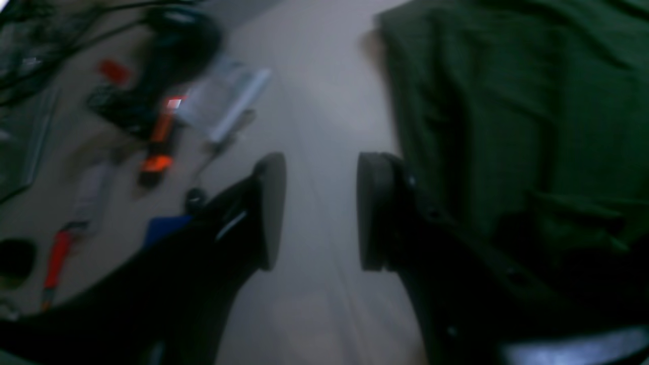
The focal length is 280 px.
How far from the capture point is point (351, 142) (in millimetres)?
303

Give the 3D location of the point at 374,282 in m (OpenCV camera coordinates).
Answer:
(0.041, 0.087, 0.249)

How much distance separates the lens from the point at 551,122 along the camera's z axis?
238 millimetres

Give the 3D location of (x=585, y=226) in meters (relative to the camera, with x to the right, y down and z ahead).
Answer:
(0.192, 0.031, 0.204)

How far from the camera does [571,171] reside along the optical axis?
0.729 ft

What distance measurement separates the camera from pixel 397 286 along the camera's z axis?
0.24 metres

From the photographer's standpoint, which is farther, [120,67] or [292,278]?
[120,67]

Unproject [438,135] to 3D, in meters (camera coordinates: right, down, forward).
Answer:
(0.107, -0.049, 0.270)

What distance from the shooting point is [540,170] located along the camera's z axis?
230mm

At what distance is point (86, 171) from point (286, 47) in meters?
0.36

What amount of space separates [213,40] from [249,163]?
20.7cm

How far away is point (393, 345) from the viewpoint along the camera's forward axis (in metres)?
0.23

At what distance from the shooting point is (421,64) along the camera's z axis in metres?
0.29

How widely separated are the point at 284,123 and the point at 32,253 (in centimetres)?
45.0

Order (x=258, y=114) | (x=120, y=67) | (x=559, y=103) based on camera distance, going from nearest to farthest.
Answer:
(x=559, y=103) < (x=258, y=114) < (x=120, y=67)

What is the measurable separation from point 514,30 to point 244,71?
331 millimetres

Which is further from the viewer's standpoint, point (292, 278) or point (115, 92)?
point (115, 92)

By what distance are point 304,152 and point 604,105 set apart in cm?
27.8

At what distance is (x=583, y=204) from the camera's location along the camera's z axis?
21.0cm

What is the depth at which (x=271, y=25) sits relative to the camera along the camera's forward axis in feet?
1.35

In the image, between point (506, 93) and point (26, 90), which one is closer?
point (506, 93)

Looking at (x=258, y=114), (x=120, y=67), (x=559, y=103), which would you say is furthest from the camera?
(x=120, y=67)

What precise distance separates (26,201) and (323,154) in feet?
1.82
